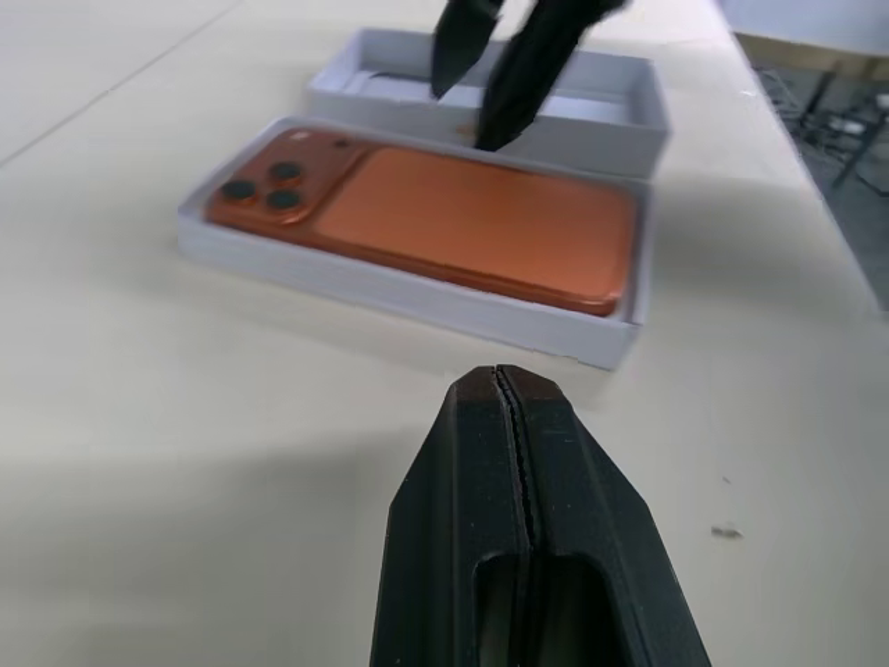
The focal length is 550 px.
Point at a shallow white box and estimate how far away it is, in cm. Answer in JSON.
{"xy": [404, 295], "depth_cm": 18.7}
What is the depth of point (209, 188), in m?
0.213
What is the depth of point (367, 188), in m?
0.210
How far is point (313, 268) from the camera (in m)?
0.192
